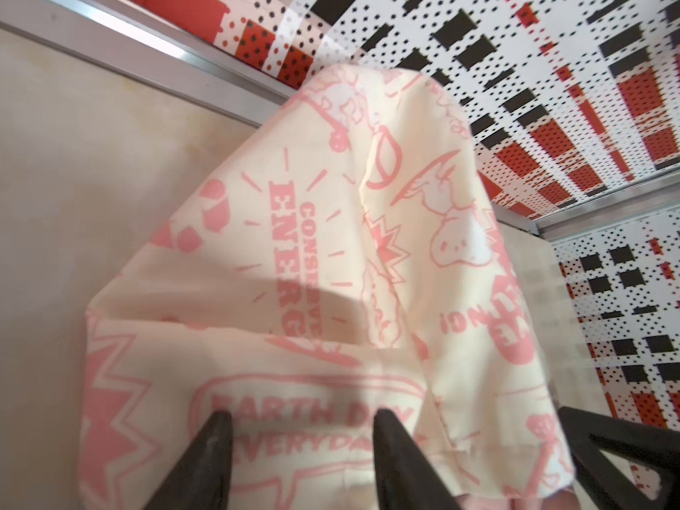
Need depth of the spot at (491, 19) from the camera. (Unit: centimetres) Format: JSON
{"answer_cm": 22.4}
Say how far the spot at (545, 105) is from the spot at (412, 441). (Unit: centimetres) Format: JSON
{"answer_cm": 32.8}
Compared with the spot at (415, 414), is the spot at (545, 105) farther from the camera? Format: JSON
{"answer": true}
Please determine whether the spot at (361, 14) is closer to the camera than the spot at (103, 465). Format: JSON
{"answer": false}
